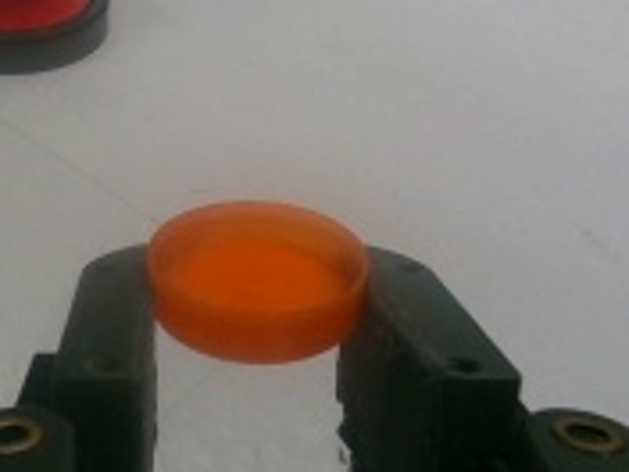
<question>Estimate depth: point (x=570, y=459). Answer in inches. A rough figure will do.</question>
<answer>3</answer>
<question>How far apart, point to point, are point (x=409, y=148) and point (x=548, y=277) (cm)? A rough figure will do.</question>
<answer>6</answer>
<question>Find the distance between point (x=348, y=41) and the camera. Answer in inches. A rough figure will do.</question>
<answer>12</answer>
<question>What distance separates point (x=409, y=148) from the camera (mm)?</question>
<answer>259</answer>
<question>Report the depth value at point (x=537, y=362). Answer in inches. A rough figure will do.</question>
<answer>8</answer>
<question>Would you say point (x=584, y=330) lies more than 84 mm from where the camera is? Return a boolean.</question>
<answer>true</answer>
